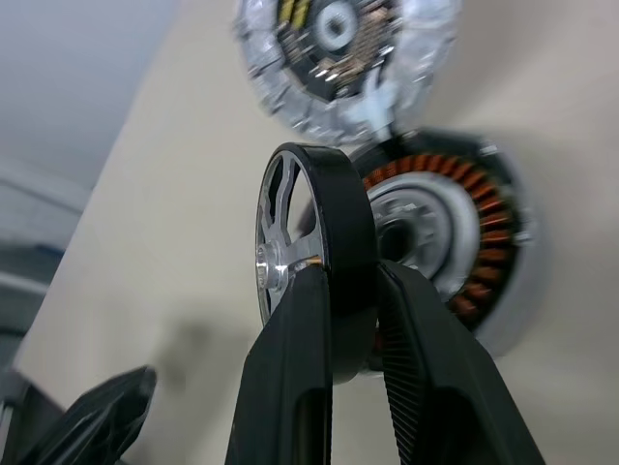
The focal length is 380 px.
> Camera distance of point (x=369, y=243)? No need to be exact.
~0.09 m
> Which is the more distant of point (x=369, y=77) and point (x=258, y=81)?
point (x=258, y=81)
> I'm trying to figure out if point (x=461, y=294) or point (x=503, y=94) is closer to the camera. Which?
point (x=461, y=294)
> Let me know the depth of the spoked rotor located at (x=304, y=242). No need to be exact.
~0.12 m
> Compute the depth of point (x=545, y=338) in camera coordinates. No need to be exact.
~0.11 m
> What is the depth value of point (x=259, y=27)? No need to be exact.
~0.16 m
